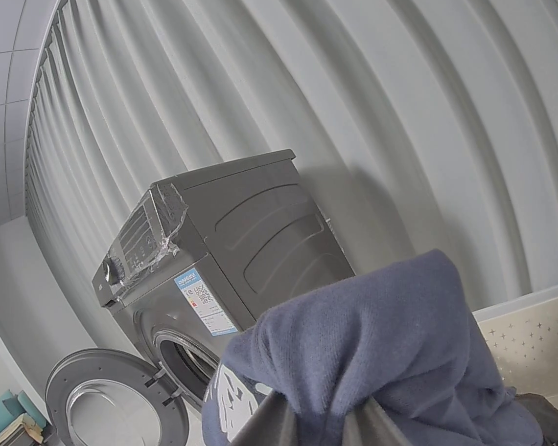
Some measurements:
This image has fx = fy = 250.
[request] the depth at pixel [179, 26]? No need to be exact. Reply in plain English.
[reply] About 84cm.
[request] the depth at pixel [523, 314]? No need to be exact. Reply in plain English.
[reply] About 33cm.
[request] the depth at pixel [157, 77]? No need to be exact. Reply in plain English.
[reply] About 96cm.
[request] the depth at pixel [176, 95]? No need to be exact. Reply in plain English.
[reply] About 97cm.
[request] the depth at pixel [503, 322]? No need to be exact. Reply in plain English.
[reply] About 36cm.
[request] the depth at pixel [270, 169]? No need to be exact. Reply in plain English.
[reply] About 55cm.
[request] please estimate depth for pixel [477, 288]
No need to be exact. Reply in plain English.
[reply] I'd estimate 66cm.
